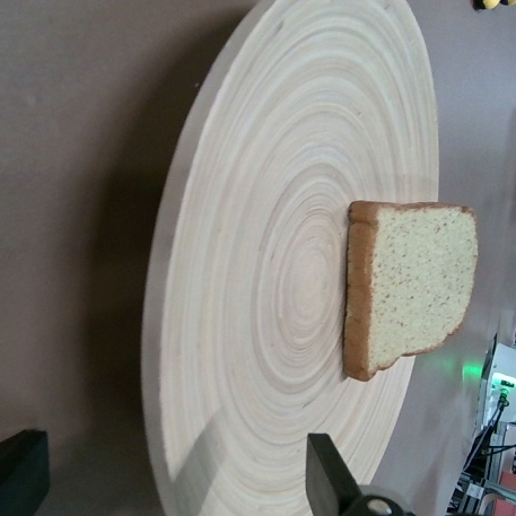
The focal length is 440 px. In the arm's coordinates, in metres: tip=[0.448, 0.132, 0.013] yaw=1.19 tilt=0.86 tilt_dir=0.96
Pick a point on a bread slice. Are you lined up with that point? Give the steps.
Bread slice: at (412, 253)
Where the gripper would land if it went straight down: (179, 441)
Error right in the image ≈ 0.204 m
Error up in the image ≈ 0.039 m
Image right, in the arm's axes = (cos(yaw), sin(yaw)) = (cos(1.19), sin(1.19)) = (0.372, 0.928)
Image up, in the arm's axes = (-sin(yaw), cos(yaw)) = (-0.928, 0.372)
Move = error right × image right + error up × image up = 0.204 × (0.372, 0.928) + 0.039 × (-0.928, 0.372) = (0.040, 0.204) m
New position = tip + move = (0.448, 0.132) + (0.040, 0.204) = (0.488, 0.336) m
Distance to move = √(0.040² + 0.204²) = 0.208 m
Lined up (within 0.02 m)? 0.208 ≥ 0.02, so no
